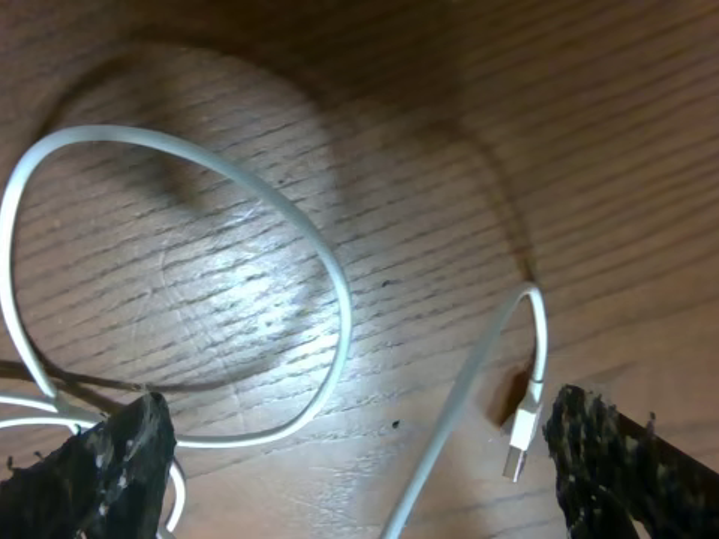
Prompt: Checking: how far is the point at 167,71 from my camera right now, in centimeters?
Response: ~10.7 cm.

Prompt: Which is farther out, the point at 385,494 or the point at 35,307?
Response: The point at 385,494.

Prompt: Quick one: depth of the point at 202,286, in centimeters?
Response: ~13.2 cm.

Prompt: Does the camera see the point at 367,54 from a shorter distance than the point at 240,436?
Response: Yes.

Prompt: please estimate depth for the point at 399,223
In centimeters, please.
Response: ~13.1 cm.

Prompt: how far between the point at 399,223 and the point at 167,71
In centimeters, please.
Response: ~6.7 cm.

Prompt: From the point at 202,286, how far is the point at 240,436, in centimeters?
Response: ~5.7 cm.

